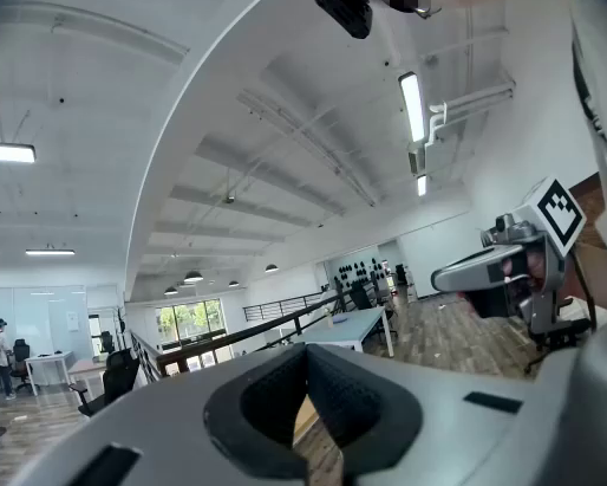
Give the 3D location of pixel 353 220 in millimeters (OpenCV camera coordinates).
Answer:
(1831, -831, 6382)

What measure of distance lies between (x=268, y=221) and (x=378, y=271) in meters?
4.207

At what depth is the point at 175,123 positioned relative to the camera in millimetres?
716

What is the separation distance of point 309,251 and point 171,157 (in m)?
6.209

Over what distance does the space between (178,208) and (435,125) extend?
5.328 meters

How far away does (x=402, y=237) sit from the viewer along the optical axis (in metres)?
5.490

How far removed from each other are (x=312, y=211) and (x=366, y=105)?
4037mm

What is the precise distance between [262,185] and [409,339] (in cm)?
436.2

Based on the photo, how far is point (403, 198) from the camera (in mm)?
5519

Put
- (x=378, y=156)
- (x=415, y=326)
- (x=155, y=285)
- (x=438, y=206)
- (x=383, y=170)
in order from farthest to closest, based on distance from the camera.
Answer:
(x=155, y=285)
(x=438, y=206)
(x=383, y=170)
(x=378, y=156)
(x=415, y=326)

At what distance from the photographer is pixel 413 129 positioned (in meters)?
2.052

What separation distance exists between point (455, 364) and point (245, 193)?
4.965 metres

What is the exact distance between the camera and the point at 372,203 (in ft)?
18.712

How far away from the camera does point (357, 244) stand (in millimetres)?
6205

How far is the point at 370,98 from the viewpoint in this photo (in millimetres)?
2180

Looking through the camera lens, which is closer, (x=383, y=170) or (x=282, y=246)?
(x=383, y=170)

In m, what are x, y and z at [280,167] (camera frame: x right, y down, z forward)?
(-0.470, -1.558, 3.521)

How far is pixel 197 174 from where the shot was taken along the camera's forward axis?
3139 millimetres

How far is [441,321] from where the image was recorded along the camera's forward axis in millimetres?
2785

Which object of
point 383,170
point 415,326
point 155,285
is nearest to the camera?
point 415,326

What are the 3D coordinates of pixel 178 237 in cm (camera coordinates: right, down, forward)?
(-385.1, -22.5, 488.6)

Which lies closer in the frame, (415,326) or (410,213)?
(415,326)

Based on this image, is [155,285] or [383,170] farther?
[155,285]
